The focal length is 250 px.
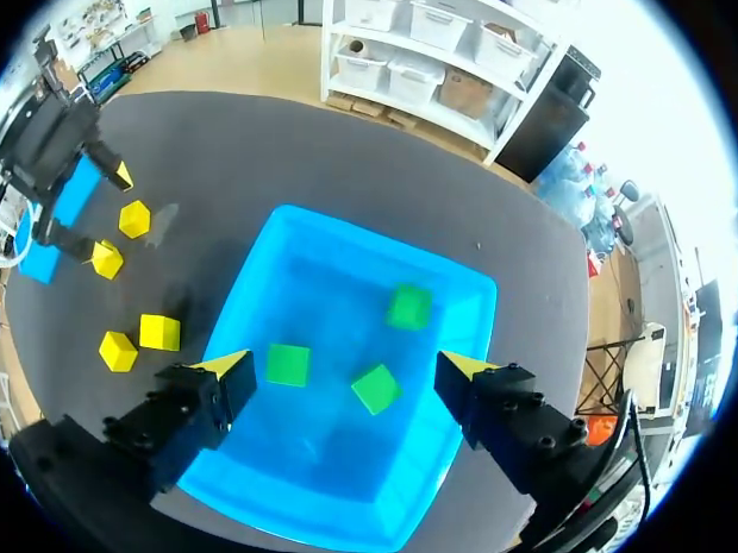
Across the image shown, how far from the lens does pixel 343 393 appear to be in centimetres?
19.1

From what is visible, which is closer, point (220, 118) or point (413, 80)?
point (220, 118)

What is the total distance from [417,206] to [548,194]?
1404 millimetres

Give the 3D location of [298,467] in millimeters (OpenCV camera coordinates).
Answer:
(-58, 167, 164)

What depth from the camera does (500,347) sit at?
0.742 ft

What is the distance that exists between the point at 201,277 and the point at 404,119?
1436mm

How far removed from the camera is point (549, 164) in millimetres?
1145

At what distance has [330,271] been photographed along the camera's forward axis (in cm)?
21.8

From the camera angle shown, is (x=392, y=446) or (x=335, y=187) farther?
(x=335, y=187)

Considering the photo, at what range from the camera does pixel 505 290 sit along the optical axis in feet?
0.807

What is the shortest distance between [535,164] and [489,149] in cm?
32.2

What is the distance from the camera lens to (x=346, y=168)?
0.266 m

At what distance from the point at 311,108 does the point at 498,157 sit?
55.30 inches

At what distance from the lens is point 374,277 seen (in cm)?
20.7

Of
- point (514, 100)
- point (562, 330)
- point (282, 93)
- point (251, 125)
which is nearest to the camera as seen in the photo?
point (562, 330)

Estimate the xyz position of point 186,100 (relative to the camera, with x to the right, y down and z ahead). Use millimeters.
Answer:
(-336, -328, 286)

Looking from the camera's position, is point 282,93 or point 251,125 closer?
point 251,125

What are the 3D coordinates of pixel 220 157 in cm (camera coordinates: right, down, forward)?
(-18.6, -15.0, 25.1)

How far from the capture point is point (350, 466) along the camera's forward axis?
0.170 meters

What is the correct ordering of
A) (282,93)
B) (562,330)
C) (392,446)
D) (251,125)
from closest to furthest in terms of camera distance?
1. (392,446)
2. (562,330)
3. (251,125)
4. (282,93)

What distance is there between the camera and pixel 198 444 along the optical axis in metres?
0.046

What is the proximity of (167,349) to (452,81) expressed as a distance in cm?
154.6

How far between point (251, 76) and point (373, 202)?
6.740 ft
